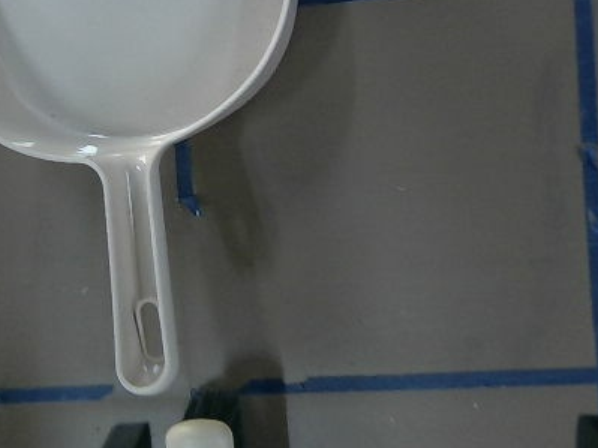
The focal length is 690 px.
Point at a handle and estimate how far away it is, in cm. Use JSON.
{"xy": [146, 340], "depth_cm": 40.8}
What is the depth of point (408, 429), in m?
0.427
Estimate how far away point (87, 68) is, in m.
0.444
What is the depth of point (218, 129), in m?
0.440
